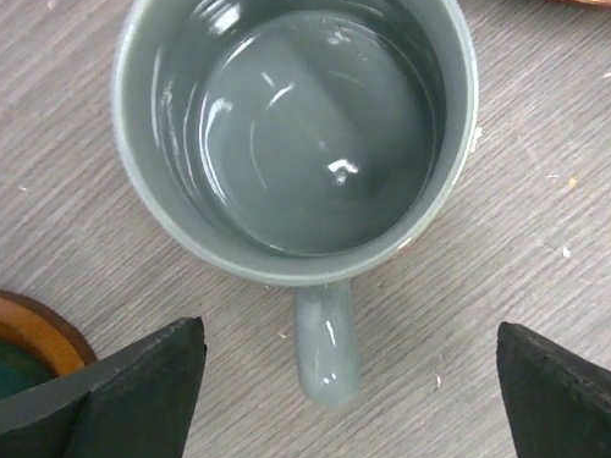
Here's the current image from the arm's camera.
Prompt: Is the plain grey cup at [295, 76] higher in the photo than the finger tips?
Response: yes

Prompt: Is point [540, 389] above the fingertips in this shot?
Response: no

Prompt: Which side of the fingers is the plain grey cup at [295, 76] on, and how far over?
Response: 0.6 inches to the left

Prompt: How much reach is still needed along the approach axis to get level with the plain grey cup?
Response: 2.3 inches

